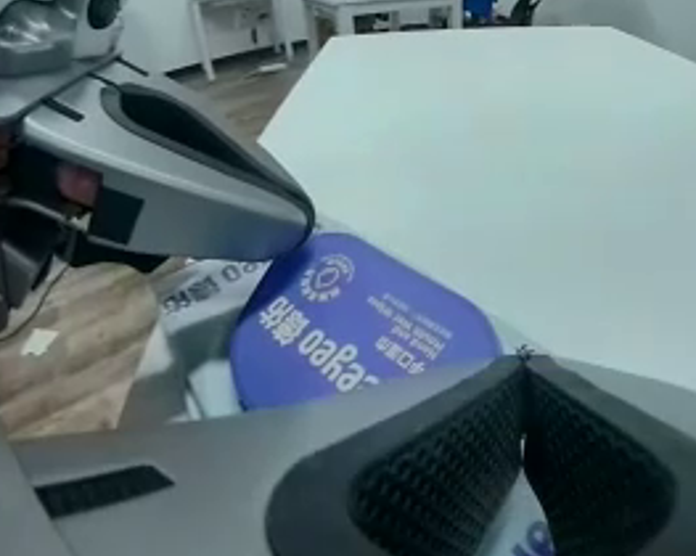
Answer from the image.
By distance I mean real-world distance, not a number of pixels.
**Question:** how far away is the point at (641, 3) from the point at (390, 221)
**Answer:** approx 284.0 cm

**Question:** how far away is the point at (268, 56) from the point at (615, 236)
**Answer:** approx 417.5 cm

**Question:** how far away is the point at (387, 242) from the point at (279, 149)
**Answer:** approx 16.5 cm

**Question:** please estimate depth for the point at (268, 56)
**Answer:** Close to 369.2 cm.

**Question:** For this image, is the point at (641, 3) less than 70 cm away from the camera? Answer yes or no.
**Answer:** no

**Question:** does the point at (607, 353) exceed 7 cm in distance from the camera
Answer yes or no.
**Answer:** yes

